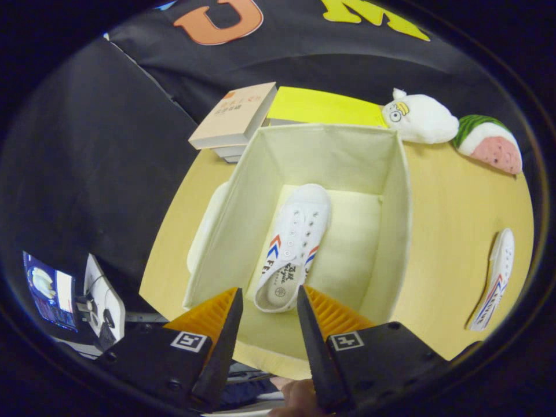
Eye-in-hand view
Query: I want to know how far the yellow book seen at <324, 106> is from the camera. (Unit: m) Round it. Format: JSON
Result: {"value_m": 0.36}
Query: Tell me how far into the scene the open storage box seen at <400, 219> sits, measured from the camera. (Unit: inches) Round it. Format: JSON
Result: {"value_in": 7}
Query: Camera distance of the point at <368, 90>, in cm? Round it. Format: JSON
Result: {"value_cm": 44}
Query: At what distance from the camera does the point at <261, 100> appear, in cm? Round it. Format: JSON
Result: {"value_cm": 38}
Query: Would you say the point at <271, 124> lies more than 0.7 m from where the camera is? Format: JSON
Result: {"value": false}
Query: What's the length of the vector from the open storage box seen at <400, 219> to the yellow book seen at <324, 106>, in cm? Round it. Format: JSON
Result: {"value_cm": 34}
